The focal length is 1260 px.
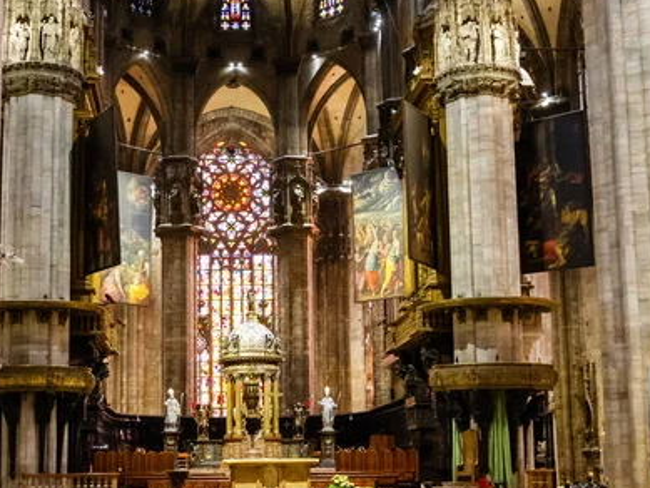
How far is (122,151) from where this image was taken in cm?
5914

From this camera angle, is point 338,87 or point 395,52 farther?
point 338,87

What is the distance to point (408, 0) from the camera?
141ft

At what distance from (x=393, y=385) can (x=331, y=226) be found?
475 inches

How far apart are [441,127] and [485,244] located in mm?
4192

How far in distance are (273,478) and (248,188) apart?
3098 cm

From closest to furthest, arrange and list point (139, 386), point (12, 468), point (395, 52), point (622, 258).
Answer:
point (622, 258) → point (12, 468) → point (395, 52) → point (139, 386)

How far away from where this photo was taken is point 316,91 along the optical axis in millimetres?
56454

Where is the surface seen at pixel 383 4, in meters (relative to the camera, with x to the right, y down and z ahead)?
(2.30, -9.46, 49.77)

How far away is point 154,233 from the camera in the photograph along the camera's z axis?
5447 cm

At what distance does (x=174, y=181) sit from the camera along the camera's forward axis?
53.4 meters

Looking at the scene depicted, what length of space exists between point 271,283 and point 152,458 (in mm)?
20647

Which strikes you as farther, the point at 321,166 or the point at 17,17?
the point at 321,166

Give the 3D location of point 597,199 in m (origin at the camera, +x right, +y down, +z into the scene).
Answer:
(4.96, -0.81, 23.26)

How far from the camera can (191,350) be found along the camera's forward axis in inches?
2067

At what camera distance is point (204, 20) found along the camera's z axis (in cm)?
5688

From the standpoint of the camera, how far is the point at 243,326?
39450mm

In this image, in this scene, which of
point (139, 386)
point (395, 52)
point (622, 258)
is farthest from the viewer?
point (139, 386)

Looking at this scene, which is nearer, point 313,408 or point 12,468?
point 12,468

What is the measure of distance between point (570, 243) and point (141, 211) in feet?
49.1

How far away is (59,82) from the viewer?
33912 millimetres

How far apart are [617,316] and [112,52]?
110 ft

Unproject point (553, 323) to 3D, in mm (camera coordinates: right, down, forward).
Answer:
(8054, 2795, 44877)
